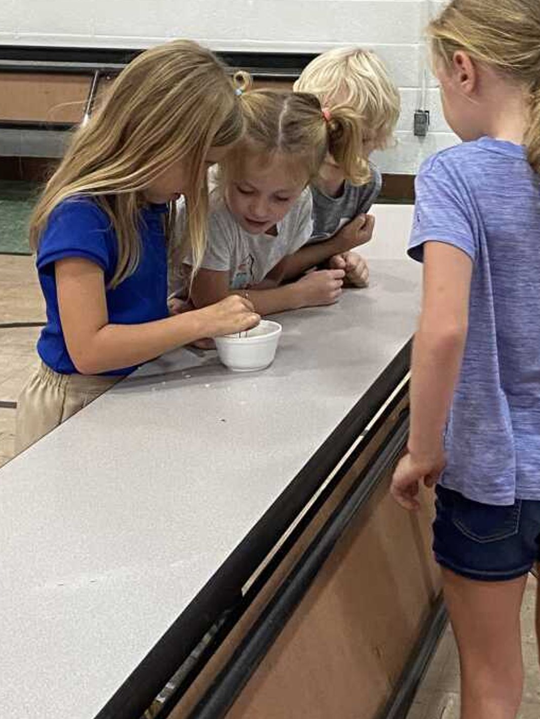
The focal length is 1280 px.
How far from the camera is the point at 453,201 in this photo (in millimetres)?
1462

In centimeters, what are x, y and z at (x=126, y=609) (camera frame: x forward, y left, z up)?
(127, 14, -25)

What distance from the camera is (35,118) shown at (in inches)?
256

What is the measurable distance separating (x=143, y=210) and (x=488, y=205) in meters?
0.64

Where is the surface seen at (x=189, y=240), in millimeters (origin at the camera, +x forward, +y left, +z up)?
(2020, 126, 187)

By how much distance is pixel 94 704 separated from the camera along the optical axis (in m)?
1.11

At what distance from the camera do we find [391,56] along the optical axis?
6.36 meters

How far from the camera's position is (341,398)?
1.86m

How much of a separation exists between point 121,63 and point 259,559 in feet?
18.1

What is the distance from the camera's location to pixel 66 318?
1.82 meters

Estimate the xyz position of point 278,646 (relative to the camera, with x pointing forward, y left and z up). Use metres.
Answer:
(1.73, -0.01, -0.39)

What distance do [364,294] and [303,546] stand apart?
0.69m

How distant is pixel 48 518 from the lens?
4.83 feet

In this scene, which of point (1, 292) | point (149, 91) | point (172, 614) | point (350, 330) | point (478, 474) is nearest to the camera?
point (172, 614)

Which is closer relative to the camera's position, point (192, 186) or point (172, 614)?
point (172, 614)

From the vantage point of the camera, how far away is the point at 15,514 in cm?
149

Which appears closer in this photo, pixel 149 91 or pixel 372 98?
pixel 149 91

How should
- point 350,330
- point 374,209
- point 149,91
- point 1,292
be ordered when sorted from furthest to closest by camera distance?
point 1,292
point 374,209
point 350,330
point 149,91

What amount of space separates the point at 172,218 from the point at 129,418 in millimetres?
406

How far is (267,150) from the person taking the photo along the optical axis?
196cm

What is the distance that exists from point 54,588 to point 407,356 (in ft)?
3.10

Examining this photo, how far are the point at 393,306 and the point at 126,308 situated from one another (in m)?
0.59

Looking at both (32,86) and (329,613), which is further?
(32,86)
